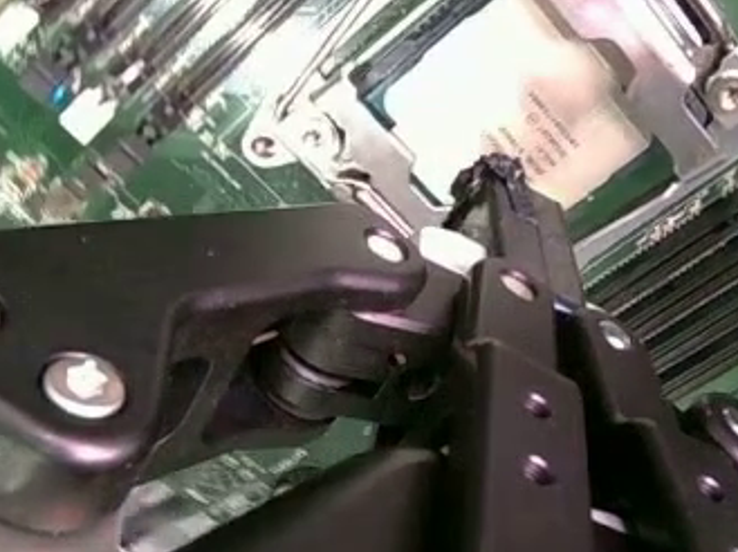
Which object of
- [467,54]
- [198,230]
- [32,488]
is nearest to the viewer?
[32,488]

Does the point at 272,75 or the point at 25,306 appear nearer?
the point at 25,306

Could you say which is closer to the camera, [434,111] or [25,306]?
[25,306]

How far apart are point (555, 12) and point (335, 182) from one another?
0.058 meters

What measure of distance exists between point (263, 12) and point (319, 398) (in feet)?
0.309

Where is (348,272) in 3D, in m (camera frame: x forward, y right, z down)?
(0.108, -0.002, 0.000)

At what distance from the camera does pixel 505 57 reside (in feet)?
0.558

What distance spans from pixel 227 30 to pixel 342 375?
0.093m

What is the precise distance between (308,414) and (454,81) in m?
0.085

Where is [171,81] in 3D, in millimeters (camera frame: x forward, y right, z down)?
(187, -40, -40)

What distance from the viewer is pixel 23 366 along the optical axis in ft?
0.240

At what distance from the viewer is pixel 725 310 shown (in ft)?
0.651

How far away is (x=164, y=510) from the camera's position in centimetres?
28.1

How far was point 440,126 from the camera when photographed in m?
0.180

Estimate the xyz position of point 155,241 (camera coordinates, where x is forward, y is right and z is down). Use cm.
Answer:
(9.6, -2.2, -0.4)

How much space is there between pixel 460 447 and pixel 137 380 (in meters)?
0.031

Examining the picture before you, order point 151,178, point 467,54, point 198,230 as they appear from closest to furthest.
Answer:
point 198,230 < point 467,54 < point 151,178

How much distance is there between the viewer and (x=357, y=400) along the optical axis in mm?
116

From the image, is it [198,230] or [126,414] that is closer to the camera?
[126,414]

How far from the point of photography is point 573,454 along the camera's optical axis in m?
0.089

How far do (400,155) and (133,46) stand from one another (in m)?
0.058

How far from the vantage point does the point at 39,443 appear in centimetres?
6.9

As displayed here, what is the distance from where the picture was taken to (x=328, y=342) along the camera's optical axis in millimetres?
112
